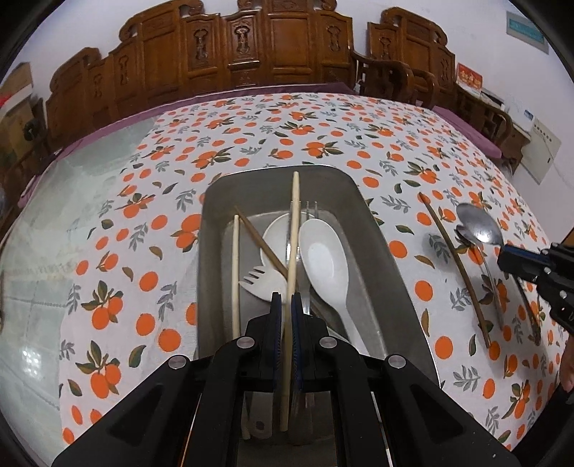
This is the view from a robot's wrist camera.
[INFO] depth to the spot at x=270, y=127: 13.7 in
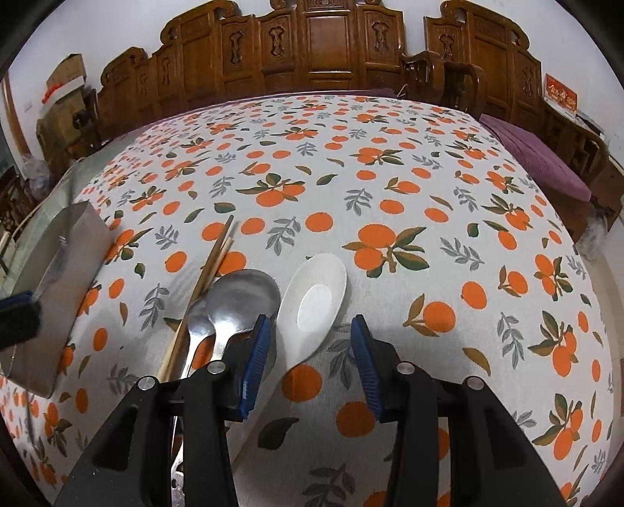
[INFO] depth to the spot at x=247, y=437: 3.7 in
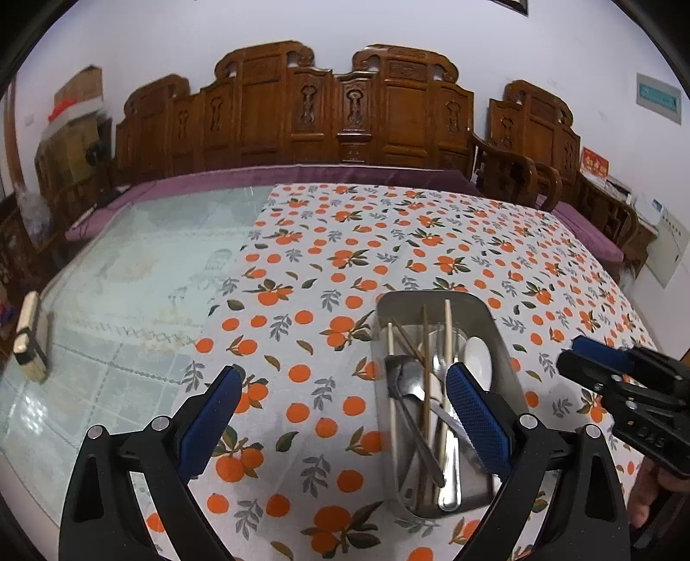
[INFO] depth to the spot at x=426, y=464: 6.7 in
